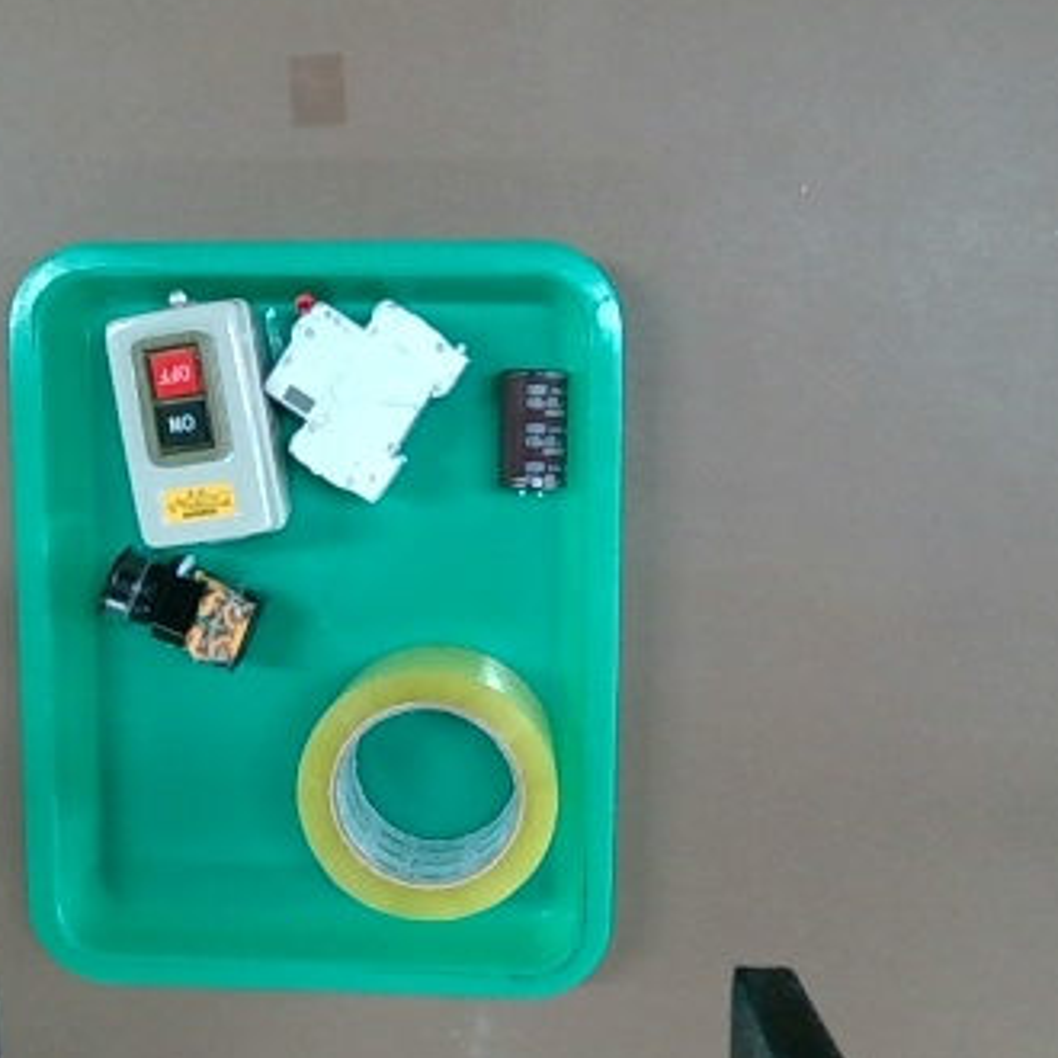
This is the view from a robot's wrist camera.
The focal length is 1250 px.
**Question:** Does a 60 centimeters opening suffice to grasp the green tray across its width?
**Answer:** yes

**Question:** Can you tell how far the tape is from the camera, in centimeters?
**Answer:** 57.5

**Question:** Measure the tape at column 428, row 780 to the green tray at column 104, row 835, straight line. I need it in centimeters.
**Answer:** 15.7

